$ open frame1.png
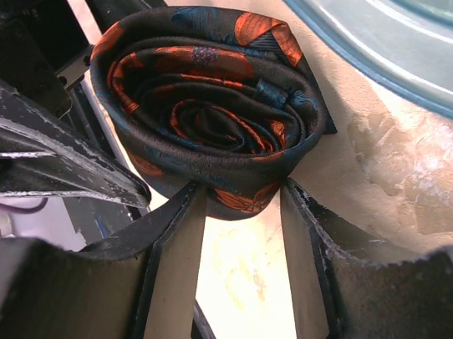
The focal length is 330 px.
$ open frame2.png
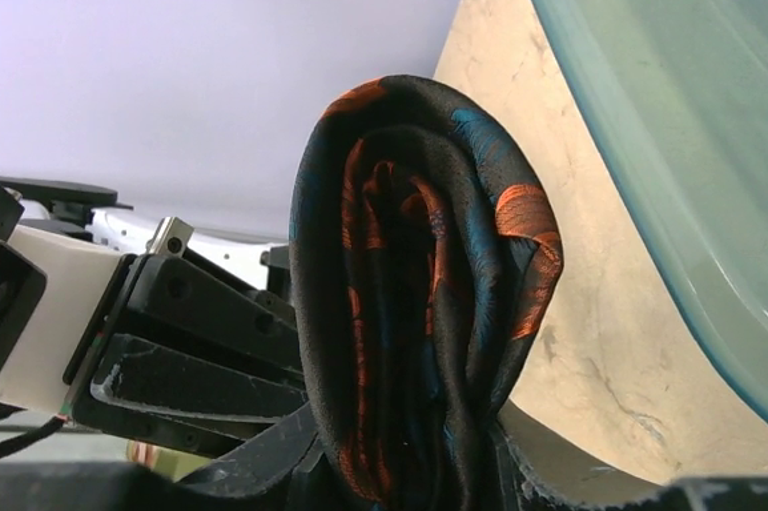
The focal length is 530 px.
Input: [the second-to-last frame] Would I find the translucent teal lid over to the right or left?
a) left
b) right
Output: b
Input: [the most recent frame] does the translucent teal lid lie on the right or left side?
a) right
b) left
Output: a
